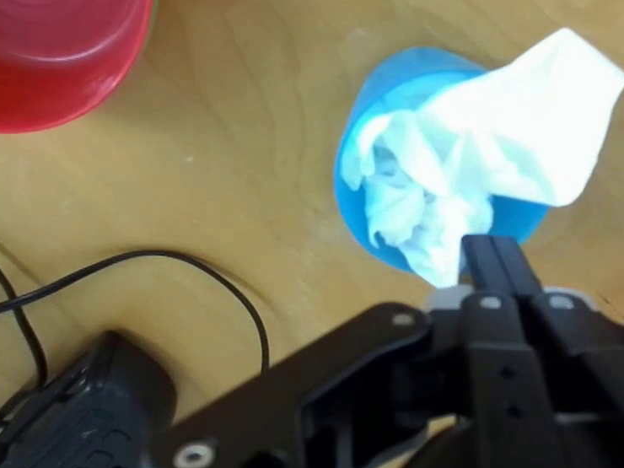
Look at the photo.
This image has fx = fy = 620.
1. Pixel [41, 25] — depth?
about 0.260 metres
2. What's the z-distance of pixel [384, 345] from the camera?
about 0.111 metres
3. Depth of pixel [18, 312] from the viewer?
about 0.318 metres
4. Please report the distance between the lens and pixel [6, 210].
about 0.313 metres
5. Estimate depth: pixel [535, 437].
about 0.080 metres
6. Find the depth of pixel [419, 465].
about 0.088 metres
